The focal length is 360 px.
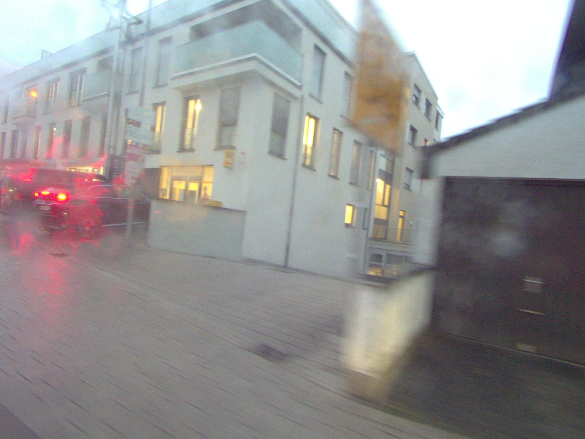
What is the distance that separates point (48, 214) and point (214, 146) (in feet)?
22.7

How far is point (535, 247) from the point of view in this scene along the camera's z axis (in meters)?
5.00

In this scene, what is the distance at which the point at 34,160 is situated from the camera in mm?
26826

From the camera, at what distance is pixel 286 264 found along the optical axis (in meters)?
16.2

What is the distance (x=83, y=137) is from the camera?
74.0 feet

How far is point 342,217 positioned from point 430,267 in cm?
1510

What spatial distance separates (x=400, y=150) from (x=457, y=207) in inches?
48.5

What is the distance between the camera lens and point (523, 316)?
196 inches

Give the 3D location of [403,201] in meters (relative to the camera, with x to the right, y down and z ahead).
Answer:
(8.21, -1.27, 27.12)

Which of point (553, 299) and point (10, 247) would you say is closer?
point (553, 299)

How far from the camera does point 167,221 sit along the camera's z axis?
434 inches

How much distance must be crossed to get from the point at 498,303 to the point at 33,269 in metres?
7.88

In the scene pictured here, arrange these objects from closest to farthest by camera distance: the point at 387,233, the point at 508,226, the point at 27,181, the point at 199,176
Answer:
the point at 508,226
the point at 27,181
the point at 199,176
the point at 387,233

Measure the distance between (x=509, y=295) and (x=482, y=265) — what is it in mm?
504

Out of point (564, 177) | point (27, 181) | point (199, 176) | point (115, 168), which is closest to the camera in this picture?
point (564, 177)

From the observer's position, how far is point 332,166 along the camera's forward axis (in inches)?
753

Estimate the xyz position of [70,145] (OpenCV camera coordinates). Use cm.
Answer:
(-1437, -463, 2308)

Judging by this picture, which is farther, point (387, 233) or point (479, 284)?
point (387, 233)

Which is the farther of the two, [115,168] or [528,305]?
[115,168]

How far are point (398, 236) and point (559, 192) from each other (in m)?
22.3

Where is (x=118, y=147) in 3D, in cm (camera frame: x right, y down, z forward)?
(-957, -381, 1965)

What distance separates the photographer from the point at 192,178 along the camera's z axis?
16.2 meters

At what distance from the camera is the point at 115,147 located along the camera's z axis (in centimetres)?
1969
